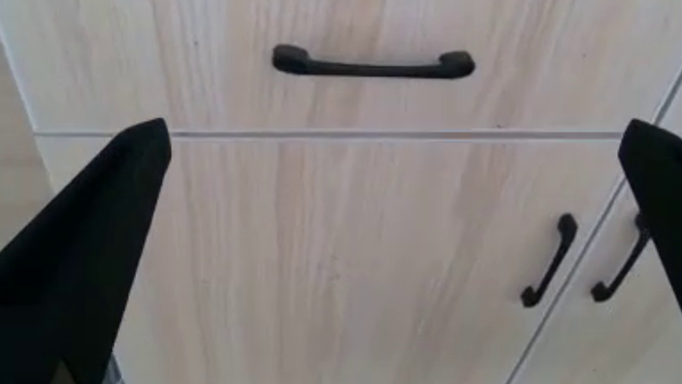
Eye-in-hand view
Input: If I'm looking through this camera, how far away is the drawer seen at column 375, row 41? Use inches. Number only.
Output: 15.1
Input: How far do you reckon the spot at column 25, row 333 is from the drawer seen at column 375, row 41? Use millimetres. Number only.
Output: 334
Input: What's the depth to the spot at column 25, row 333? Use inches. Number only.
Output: 3.1
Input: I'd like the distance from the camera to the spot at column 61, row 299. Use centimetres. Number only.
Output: 8.4
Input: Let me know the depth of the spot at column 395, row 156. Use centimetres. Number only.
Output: 45.7
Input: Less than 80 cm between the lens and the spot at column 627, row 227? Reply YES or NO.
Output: YES
